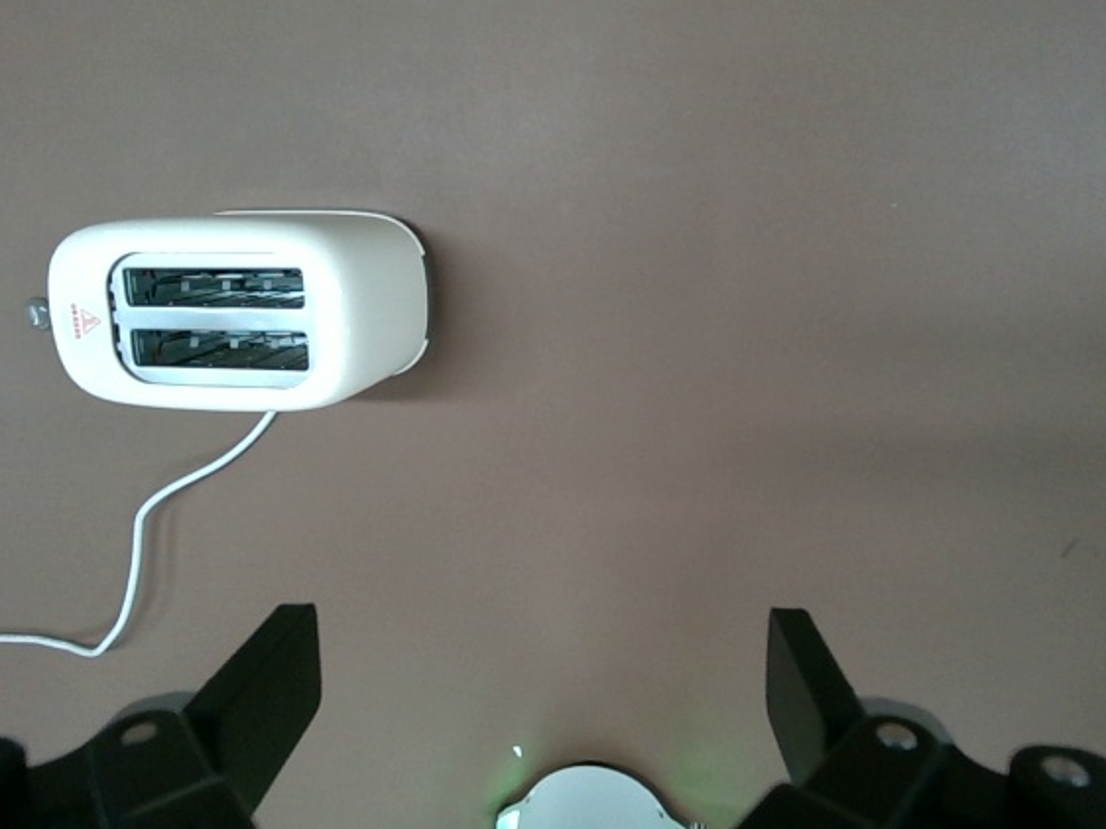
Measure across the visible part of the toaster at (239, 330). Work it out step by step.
Real span ~ 13.3 cm
Opposite edges: (232, 213), (245, 409)
Span in pixels = sqrt((245 - 232)**2 + (409 - 213)**2) = 196 px
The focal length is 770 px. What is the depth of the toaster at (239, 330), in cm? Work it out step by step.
Distance = focal length * real span / span in pixels = 770 * 13.3 / 196 = 52.2 cm
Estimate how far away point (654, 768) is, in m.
0.711
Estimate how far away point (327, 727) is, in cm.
74.8
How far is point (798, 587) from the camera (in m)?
0.657
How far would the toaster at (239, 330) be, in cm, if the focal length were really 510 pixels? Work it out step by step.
Distance = focal length * real span / span in pixels = 510 * 13.3 / 196 = 34.6 cm
